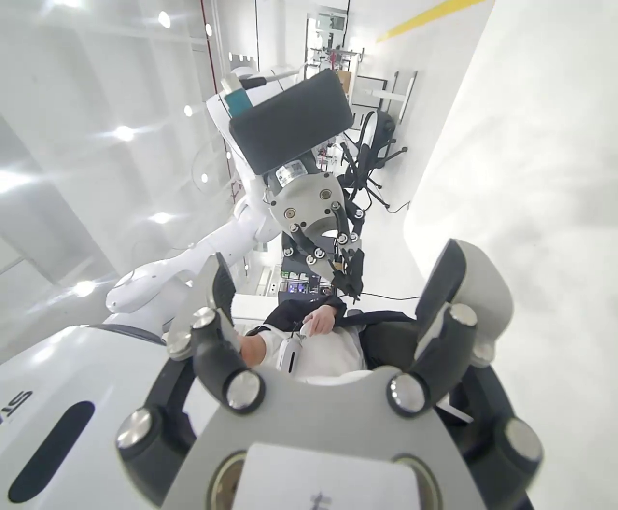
Q: Is the surface at <239, 437> or is the surface at <368, 11> the farther one from the camera?
A: the surface at <368, 11>
Q: Of the surface at <117, 100> and the surface at <391, 155>, which is a longer way from the camera?
A: the surface at <117, 100>
Q: For this image, determine the depth of the surface at <147, 152>.
A: 4.10 m
